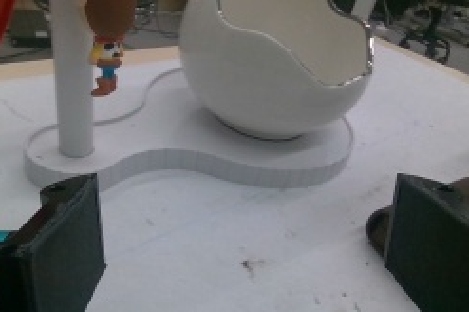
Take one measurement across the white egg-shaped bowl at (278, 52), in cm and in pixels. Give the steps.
Physical size ≈ 12.4 cm
Opposite edges: (181, 29), (367, 82)
Size in pixels = √((367 − 181)² + (82 − 29)²) = 193 px
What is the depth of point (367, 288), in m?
0.22
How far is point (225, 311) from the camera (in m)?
0.19
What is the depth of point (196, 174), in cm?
27.5
